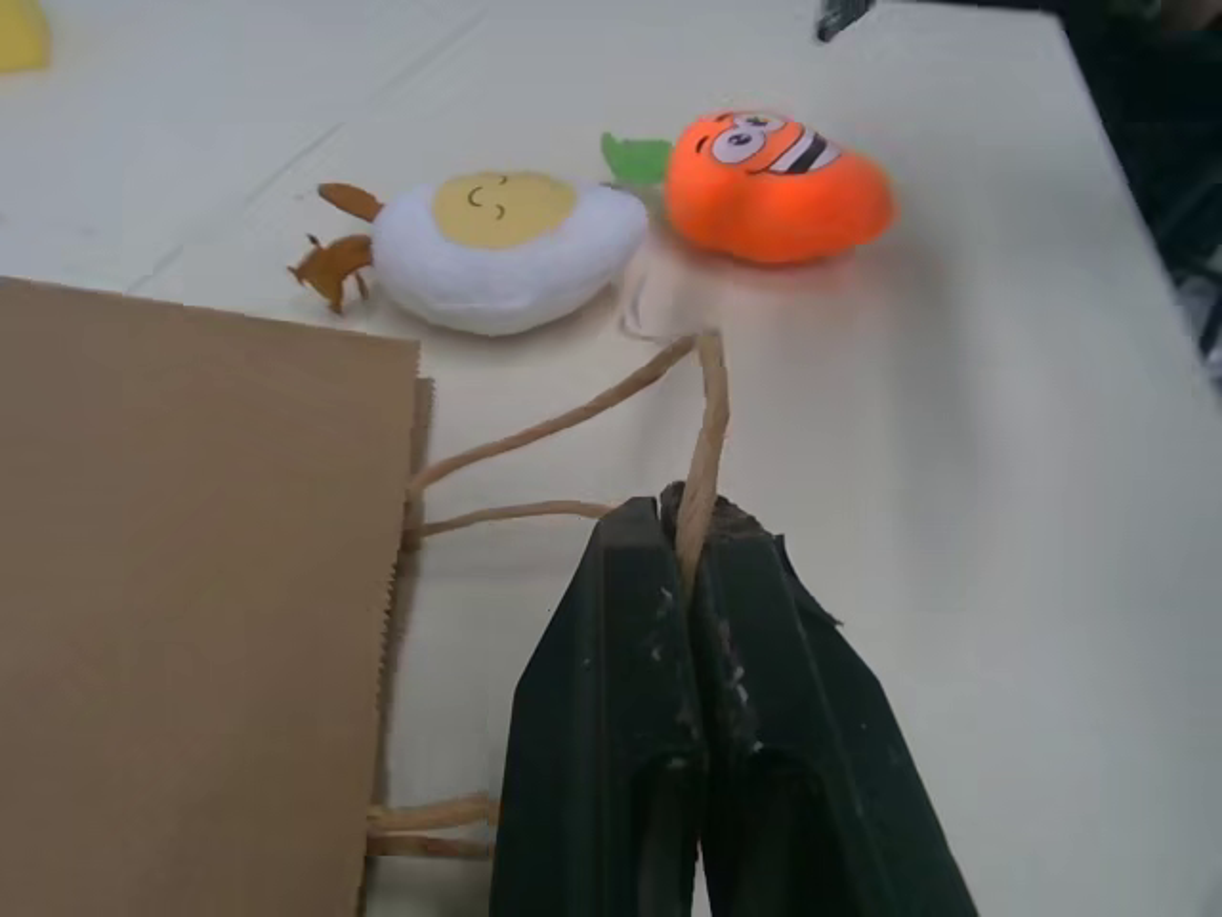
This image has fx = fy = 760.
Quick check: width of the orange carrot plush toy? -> 0.053 m
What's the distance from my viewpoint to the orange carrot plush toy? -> 0.270 m
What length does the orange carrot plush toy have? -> 0.088 m
